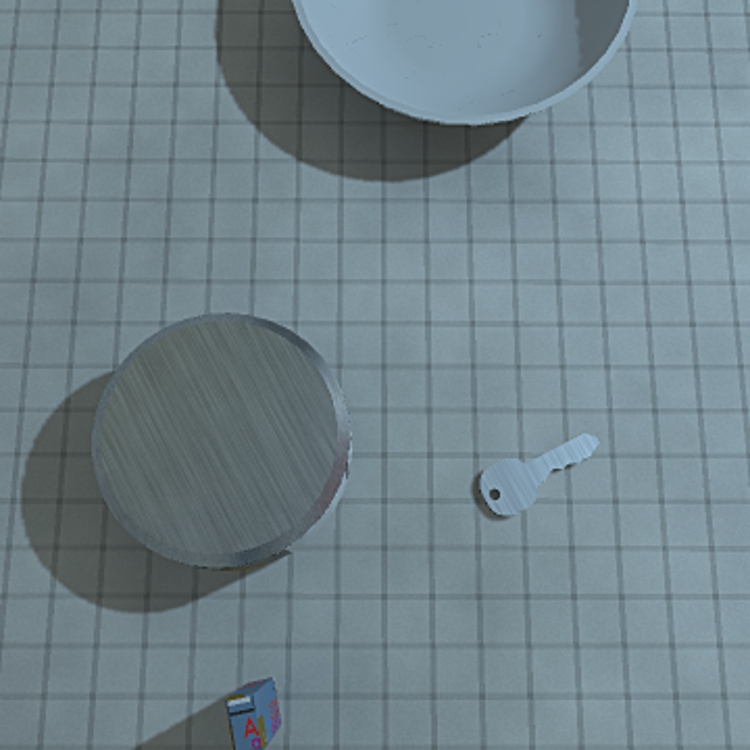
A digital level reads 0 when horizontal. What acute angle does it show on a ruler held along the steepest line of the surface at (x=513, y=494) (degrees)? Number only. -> 0
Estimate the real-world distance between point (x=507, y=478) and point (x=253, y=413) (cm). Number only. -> 9.4
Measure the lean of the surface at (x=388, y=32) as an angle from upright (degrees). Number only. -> 90
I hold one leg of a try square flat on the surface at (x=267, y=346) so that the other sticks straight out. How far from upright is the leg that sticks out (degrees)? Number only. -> 0
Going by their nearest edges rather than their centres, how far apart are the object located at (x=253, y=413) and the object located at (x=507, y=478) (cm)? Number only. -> 4.6
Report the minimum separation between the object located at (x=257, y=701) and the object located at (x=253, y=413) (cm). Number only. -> 3.7
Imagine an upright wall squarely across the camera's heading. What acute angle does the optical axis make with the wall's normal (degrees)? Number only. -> 76
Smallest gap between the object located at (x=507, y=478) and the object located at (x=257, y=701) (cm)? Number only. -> 9.5
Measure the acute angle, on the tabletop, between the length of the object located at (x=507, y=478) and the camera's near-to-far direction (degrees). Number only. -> 60
